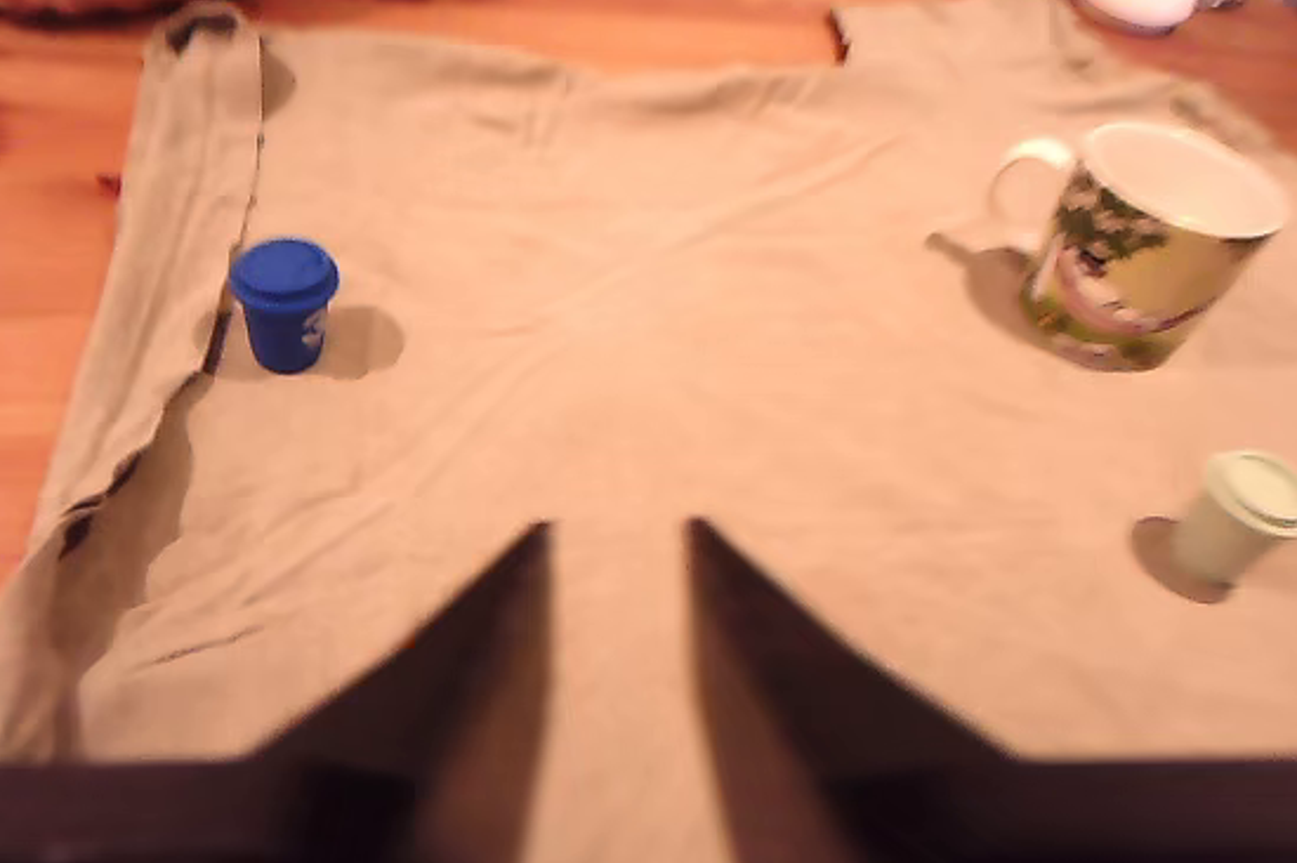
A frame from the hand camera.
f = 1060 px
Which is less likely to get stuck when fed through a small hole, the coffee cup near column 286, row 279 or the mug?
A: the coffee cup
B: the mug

A

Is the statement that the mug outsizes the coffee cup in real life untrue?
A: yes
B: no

B

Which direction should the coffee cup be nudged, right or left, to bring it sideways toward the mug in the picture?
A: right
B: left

A

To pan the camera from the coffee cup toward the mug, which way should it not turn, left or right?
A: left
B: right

A

